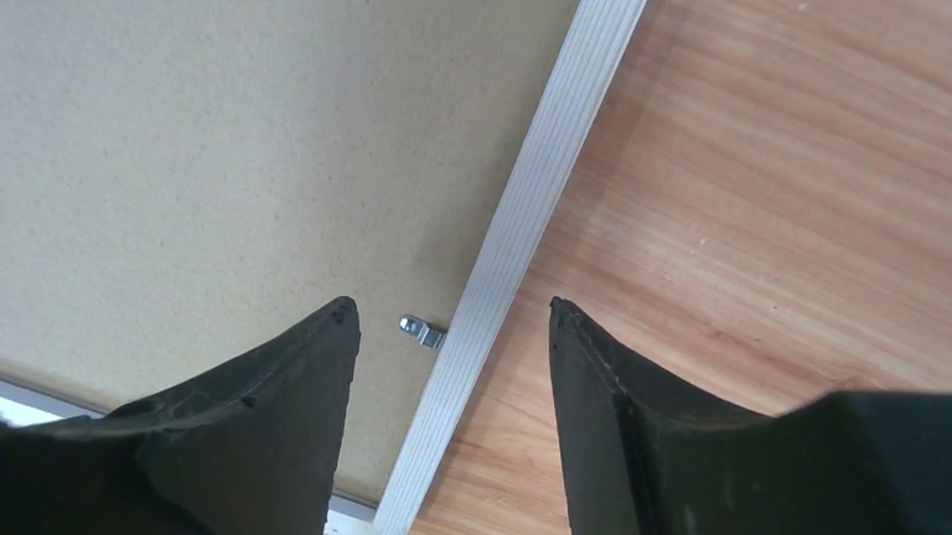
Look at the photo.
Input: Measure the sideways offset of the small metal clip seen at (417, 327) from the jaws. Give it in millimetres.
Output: left: 12 millimetres
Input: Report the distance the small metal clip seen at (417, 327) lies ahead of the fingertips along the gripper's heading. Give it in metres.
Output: about 0.018 metres
